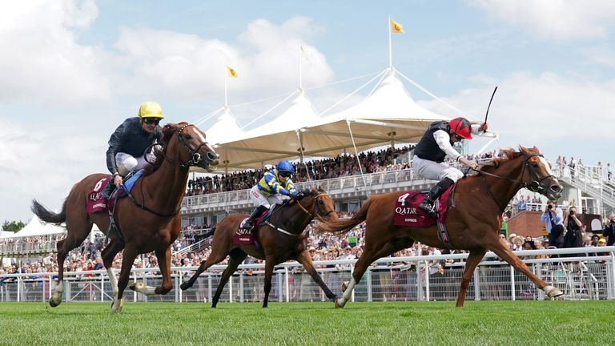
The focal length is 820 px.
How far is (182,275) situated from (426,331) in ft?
44.2

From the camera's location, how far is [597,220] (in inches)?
762

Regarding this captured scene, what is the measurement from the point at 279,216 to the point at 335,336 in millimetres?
6579

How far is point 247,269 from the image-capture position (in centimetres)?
1845

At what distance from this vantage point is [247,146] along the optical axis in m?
44.9

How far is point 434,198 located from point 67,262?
24.8 metres

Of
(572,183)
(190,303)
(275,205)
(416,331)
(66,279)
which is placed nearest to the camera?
(416,331)

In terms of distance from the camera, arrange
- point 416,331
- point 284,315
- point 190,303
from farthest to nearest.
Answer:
point 190,303 → point 284,315 → point 416,331

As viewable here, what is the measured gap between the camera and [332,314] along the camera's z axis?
8.14m

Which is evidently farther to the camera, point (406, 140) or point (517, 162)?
point (406, 140)

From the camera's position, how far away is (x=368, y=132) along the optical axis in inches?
1576

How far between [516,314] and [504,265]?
608cm

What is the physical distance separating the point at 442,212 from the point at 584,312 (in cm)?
245

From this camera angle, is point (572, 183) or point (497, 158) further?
point (572, 183)

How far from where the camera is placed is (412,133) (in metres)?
39.9

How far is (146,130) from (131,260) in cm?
171

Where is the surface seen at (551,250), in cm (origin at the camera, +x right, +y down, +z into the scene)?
(366, 116, 1235)

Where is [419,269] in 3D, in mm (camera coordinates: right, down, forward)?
(1938, 1674, 14289)

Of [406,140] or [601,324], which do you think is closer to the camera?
[601,324]

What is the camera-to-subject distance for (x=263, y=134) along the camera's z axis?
131ft

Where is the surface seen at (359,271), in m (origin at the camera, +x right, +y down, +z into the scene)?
(0.66, 1.23, 10.34)

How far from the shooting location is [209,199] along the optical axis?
47.0 m

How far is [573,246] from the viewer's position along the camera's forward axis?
1448cm
